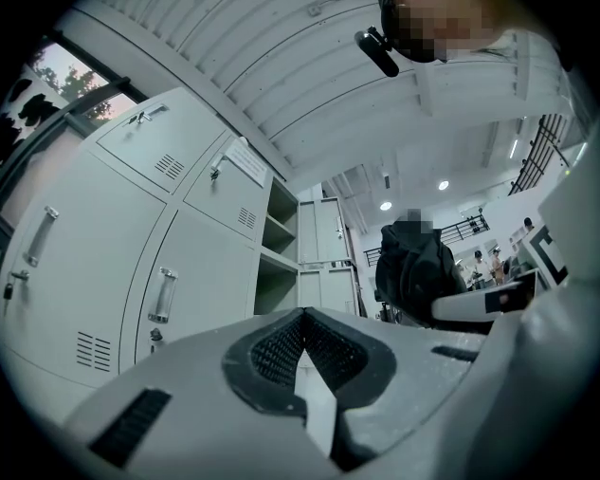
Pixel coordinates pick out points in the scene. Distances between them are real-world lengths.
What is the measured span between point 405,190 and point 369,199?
1411mm

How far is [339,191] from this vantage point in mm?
4818

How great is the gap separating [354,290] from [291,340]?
1.932 ft

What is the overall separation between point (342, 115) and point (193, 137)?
1.555 meters

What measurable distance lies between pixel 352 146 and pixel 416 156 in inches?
144.87

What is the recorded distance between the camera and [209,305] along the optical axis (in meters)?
0.303

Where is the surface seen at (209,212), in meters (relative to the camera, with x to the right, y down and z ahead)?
(-0.265, -0.078, 0.373)

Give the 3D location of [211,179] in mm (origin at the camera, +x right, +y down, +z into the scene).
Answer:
(-285, -194, 400)

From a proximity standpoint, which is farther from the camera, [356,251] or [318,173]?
[356,251]

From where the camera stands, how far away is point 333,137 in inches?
56.73

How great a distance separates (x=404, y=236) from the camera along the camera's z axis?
0.171m

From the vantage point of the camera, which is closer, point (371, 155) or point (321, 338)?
point (321, 338)

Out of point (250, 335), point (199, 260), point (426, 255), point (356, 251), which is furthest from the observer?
point (356, 251)

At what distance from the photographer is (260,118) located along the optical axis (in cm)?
126.3

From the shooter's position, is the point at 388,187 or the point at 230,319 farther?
the point at 388,187

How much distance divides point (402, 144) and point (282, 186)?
159.2 cm

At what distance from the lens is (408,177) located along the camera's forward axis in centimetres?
396.1

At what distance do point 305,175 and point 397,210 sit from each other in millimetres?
5168

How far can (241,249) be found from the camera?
439 mm

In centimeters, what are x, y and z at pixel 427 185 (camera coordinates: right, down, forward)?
(473.1, -200.8, 404.7)

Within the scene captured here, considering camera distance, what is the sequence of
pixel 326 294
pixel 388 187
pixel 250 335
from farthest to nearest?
pixel 388 187, pixel 326 294, pixel 250 335

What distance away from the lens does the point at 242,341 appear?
0.056 m

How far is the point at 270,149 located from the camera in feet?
4.983
